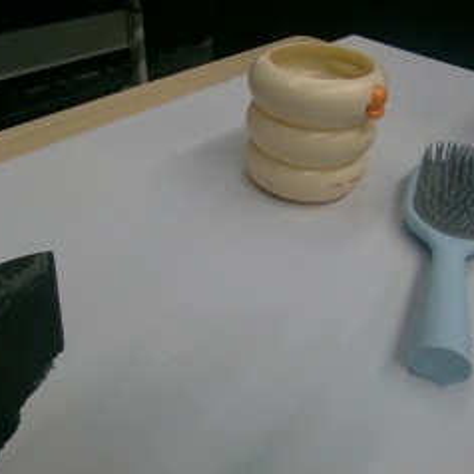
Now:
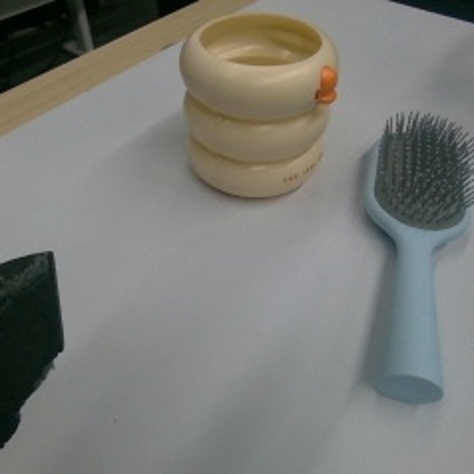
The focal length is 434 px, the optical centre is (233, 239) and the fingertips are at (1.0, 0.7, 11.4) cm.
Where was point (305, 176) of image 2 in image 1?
[350, 186]
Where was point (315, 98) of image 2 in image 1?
[366, 111]
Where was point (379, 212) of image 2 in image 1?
[417, 220]
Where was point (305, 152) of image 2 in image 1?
[352, 163]
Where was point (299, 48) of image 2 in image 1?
[352, 75]
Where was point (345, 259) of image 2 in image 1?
[382, 260]
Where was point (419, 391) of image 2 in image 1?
[449, 367]
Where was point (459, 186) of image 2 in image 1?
out of view
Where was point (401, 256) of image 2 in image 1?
[435, 260]
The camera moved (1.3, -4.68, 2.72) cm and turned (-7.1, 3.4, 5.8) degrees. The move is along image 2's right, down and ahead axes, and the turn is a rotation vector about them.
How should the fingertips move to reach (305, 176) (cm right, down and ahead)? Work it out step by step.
In image 1: (350, 186)
Lens distortion: small
With the camera's turn undone = (350, 186) rotated by (7.1, -3.4, -5.8) degrees = (317, 121)
Shift in y = 121 − 176 = -55 px
Pixels from centre = 121 − 239 = -118 px
Depth = (focal length × move down − pixels from centre × move ahead) / shift = (434 × (-4.68) − (-118) × 2.72) / (-55) = (-2031.12 − (-320.96)) / (-55) = -1710.16 / (-55) = 31.1 cm
Right of the camera = (x − centre x) × depth / focal length = (305 − 233) × 31.1 / 434 = 5.2 cm
Down from the camera = (y − centre y) × depth / focal length = (176 − 239) × 31.1 / 434 = -4.5 cm
Offset = (right, down, depth) − fingertips = (5.2, -4.5, 31.1) − (1.0, 0.7, 11.4) = (4.2, -5.2, 19.7) cm
If I closed now, would that point be between the fingertips? no
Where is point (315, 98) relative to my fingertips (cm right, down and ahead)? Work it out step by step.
In image 1: (366, 111)
Lens distortion: small
With the camera's turn undone = (366, 111) rotated by (7.1, -3.4, -5.8) degrees = (327, 40)
Shift in y = 40 − 98 = -58 px
Pixels from centre = 40 − 239 = -199 px
Depth = (focal length × move down − pixels from centre × move ahead) / shift = (434 × (-4.68) − (-199) × 2.72) / (-58) = (-2031.12 − (-541.28)) / (-58) = -1489.84 / (-58) = 25.7 cm
Right of the camera = (x − centre x) × depth / focal length = (315 − 233) × 25.7 / 434 = 4.9 cm
Down from the camera = (y − centre y) × depth / focal length = (98 − 239) × 25.7 / 434 = -8.3 cm
Offset = (right, down, depth) − fingertips = (4.9, -8.3, 25.7) − (1.0, 0.7, 11.4) = (3.9, -9.0, 14.3) cm
If I closed now, would that point be between the fingertips? no
